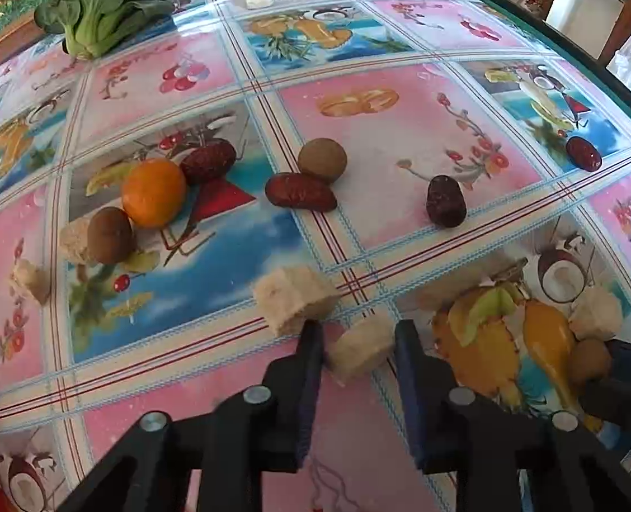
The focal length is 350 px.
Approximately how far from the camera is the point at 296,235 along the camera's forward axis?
0.495 ft

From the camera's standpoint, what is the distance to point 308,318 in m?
0.12

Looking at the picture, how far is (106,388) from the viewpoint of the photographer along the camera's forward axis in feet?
0.39

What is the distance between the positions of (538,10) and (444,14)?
3.611 feet

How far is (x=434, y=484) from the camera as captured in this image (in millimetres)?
99

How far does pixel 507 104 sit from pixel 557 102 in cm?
6.1

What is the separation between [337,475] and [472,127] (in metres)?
0.20

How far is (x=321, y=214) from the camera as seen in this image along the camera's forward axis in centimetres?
15.6

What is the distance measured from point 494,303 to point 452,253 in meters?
0.03

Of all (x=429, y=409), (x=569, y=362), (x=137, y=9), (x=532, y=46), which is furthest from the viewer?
(x=532, y=46)

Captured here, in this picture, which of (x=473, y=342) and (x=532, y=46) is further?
(x=532, y=46)

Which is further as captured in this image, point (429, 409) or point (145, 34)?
point (145, 34)

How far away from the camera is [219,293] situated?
0.14 meters

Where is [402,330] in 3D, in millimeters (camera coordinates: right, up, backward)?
(28, -24, -107)

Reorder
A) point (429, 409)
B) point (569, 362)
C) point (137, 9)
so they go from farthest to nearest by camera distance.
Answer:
point (137, 9) > point (569, 362) > point (429, 409)

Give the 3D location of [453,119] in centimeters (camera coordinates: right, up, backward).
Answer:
(8.4, 8.5, -18.9)

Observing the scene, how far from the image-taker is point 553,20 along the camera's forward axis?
81.3cm

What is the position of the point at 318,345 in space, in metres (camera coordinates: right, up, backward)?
(0.001, -0.029, -0.108)

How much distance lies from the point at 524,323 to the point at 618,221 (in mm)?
112

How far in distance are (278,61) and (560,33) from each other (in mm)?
345

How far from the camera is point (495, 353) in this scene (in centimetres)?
12.2

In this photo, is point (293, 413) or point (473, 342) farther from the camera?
point (473, 342)

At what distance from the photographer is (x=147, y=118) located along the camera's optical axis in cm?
19.5
